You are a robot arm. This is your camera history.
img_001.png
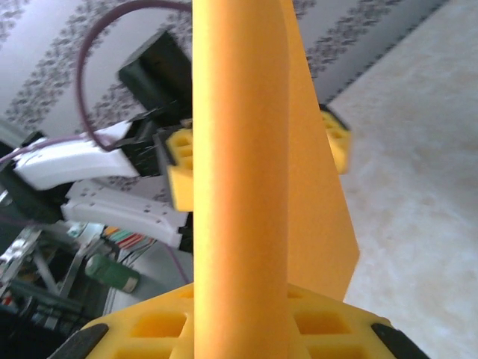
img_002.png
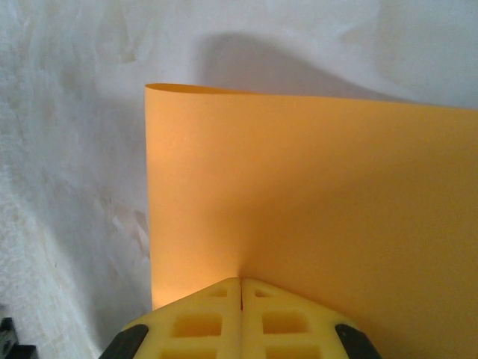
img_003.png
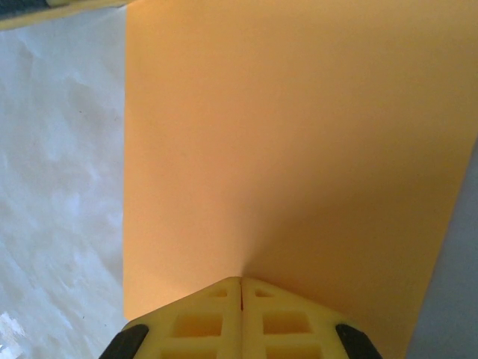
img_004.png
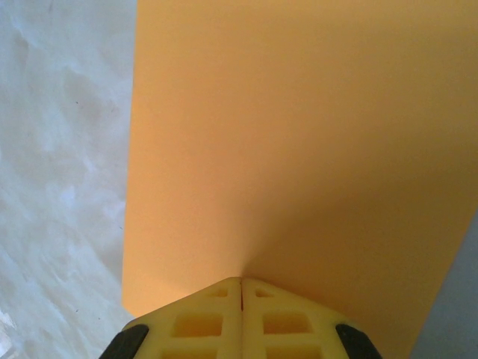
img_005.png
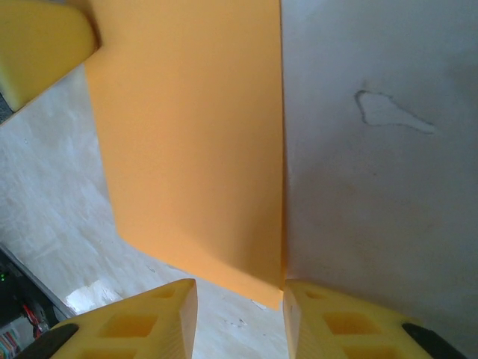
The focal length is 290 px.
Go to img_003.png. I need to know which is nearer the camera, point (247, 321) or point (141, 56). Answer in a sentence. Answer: Comparing how far point (247, 321) and point (141, 56) are from the camera, the nearer is point (247, 321).
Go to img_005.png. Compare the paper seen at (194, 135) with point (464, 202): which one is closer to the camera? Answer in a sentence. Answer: Comparing the paper seen at (194, 135) and point (464, 202), the smaller distance from the camera belongs to point (464, 202).
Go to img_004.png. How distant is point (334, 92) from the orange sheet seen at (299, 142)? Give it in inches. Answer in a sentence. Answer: The real-world distance between the orange sheet seen at (299, 142) and point (334, 92) is approximately 0.6 inches.
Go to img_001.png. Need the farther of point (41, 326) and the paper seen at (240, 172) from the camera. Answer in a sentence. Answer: When point (41, 326) and the paper seen at (240, 172) are compared by camera distance, the farther is point (41, 326).
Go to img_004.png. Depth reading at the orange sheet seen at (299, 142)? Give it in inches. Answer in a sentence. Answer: The range from the camera to the orange sheet seen at (299, 142) is 3.0 inches.
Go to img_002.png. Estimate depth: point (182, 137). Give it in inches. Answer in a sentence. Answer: From the lens, point (182, 137) is about 3.5 inches away.
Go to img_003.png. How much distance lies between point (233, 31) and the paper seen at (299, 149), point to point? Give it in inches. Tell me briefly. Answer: Straight-line distance, point (233, 31) to the paper seen at (299, 149): 1.4 inches.
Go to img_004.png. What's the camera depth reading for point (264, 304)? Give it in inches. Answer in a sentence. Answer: The image puts point (264, 304) at a depth of 2.9 inches.
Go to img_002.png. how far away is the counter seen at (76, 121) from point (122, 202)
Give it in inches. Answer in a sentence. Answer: The segment joining point (122, 202) and the counter seen at (76, 121) has a length of 2.5 inches.
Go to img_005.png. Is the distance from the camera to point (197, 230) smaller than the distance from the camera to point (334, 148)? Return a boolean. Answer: False
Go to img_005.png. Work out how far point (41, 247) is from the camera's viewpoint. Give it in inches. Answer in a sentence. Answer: Along the camera's viewing axis, point (41, 247) is 11.0 inches out.
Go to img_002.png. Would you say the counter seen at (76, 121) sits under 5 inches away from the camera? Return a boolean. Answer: False
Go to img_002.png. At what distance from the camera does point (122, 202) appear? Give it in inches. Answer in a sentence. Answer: Point (122, 202) is at a depth of 5.6 inches.
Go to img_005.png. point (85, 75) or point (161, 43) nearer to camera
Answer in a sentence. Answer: Of the two, point (85, 75) and point (161, 43), the one nearest the camera is point (161, 43).
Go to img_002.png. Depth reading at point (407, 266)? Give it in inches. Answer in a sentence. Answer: The camera sees point (407, 266) at a depth of 2.4 inches.
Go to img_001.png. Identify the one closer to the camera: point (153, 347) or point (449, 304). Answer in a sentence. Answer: Between point (153, 347) and point (449, 304), the lens is nearest to point (153, 347).
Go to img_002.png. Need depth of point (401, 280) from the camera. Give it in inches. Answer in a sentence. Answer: The camera depth at point (401, 280) is 2.4 inches.
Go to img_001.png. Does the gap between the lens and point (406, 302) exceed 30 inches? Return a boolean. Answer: False
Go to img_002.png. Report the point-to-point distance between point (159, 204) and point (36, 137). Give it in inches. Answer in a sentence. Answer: The vector from point (159, 204) to point (36, 137) has a length of 6.9 inches.
